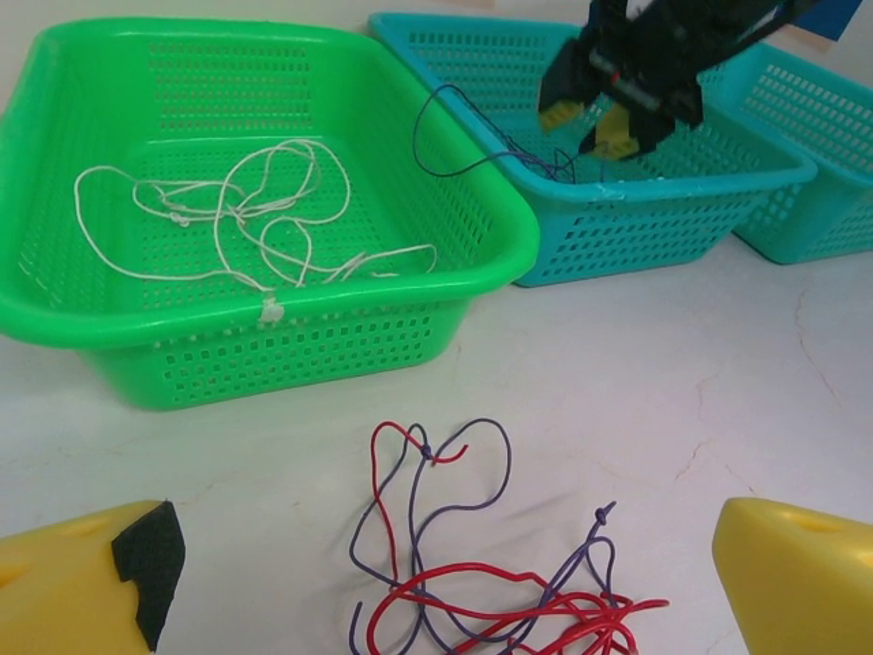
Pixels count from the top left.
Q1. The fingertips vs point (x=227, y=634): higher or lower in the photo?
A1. In the photo, the fingertips appear higher than point (x=227, y=634).

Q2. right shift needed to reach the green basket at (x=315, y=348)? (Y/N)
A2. N

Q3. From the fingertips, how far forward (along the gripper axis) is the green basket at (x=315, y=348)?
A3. I'd say 171 mm.

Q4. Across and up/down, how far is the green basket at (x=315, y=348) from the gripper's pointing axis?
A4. The gripper should go 64 mm left and 56 mm down.

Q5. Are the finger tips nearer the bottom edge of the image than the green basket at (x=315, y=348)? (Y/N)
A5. Y.

